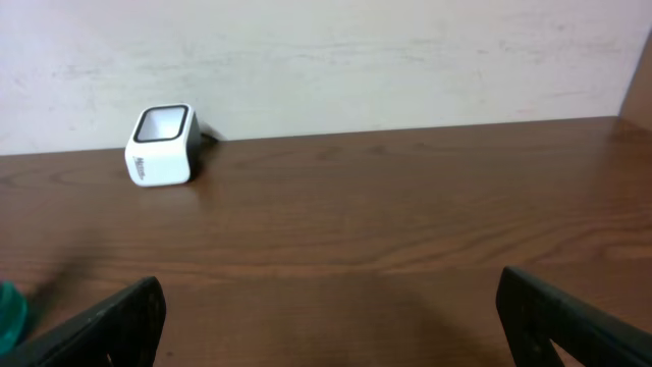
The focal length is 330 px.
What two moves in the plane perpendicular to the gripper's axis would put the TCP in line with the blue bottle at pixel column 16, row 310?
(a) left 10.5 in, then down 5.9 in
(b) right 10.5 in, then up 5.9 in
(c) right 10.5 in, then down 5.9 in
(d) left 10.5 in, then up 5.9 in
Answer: a
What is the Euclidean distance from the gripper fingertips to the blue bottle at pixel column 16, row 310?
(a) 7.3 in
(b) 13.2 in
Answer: b
